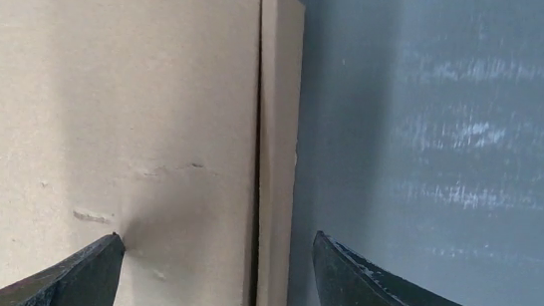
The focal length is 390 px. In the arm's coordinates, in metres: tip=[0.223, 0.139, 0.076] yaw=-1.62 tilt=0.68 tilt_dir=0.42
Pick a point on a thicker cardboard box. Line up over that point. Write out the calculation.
Thicker cardboard box: at (80, 113)
Going straight down, the gripper lands at: (217, 241)
Error right in the picture ≈ -0.054 m
Error up in the picture ≈ 0.046 m
Picture right, in the arm's axes = (cos(yaw), sin(yaw)) = (cos(-1.62), sin(-1.62)) = (-0.049, -0.999)
Picture up, in the arm's axes = (-sin(yaw), cos(yaw)) = (0.999, -0.049)
Move = error right * picture right + error up * picture up = -0.054 * (-0.049, -0.999) + 0.046 * (0.999, -0.049) = (0.049, 0.052) m
Target = tip + move = (0.223, 0.139) + (0.049, 0.052) = (0.272, 0.191) m
Length of the move = sqrt(0.049^2 + 0.052^2) = 0.071 m
Lined up to begin with (within 0.02 m)? 0.071 >= 0.02, so no
